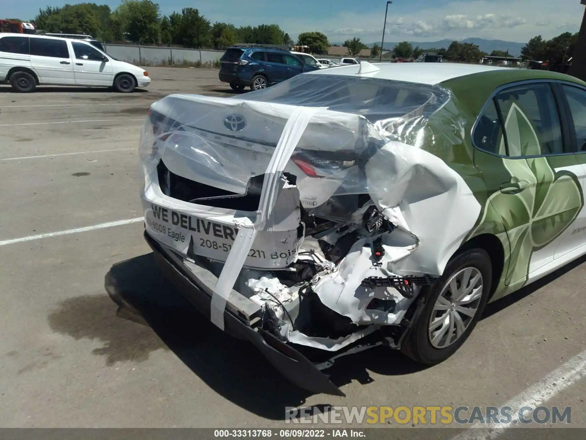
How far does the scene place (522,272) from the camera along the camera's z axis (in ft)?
10.8

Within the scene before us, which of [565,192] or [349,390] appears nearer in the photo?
[349,390]

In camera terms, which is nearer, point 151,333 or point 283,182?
point 283,182

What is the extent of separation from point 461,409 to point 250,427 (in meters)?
1.21

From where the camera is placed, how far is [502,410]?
8.77 feet

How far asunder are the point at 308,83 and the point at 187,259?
1.82 m

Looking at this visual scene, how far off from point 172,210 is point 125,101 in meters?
13.7

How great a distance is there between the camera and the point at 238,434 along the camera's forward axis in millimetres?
2447

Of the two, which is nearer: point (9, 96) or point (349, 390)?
point (349, 390)

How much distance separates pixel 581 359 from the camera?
3143 mm

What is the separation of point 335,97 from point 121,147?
254 inches

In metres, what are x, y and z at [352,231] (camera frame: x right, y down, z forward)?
(0.35, 0.07, 2.71)

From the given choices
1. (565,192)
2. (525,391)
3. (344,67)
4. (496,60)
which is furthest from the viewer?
(496,60)

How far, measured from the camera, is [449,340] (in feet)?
9.61

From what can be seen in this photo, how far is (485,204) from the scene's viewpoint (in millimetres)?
2664

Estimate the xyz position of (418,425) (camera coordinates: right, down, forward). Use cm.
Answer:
(69, 113, 256)

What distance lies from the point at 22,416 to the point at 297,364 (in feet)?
5.06

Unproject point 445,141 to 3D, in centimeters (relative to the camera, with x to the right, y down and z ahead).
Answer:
(84, -43, 256)

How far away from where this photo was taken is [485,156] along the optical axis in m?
2.78

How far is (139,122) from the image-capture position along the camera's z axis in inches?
447

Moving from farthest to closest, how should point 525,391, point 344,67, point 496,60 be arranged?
point 496,60 → point 344,67 → point 525,391

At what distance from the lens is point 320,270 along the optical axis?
2.54 m

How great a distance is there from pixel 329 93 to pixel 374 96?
36 cm
